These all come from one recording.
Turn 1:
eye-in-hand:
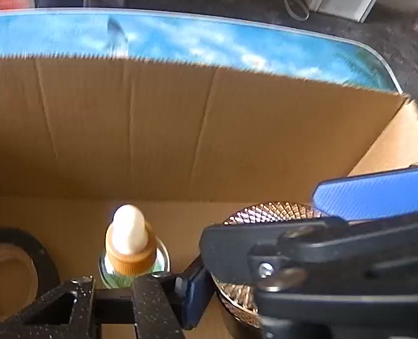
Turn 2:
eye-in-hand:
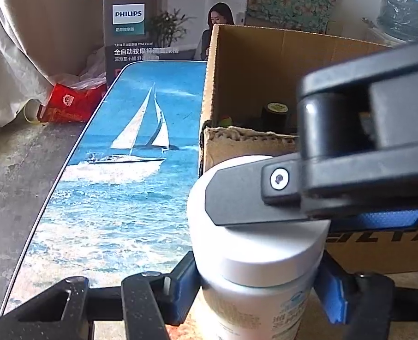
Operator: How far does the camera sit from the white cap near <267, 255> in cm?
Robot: 10.0
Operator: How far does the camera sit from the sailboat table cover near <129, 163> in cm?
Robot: 33.5
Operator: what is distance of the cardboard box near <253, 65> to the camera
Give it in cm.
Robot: 35.7
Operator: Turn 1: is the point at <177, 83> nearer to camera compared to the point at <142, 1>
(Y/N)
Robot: Y
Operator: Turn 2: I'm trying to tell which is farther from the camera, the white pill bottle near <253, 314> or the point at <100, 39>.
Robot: point at <100, 39>
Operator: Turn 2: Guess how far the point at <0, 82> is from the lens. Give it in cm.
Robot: 117.1
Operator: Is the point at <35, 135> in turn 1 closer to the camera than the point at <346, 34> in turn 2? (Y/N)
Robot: Y
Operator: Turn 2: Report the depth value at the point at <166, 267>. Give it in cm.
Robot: 23.7
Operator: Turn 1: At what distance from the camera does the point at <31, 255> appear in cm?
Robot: 19.5
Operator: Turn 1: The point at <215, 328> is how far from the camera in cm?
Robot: 20.5
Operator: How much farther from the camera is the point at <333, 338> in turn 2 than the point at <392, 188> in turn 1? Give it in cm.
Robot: 5.8
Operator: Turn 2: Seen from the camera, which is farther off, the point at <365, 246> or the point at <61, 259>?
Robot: point at <61, 259>
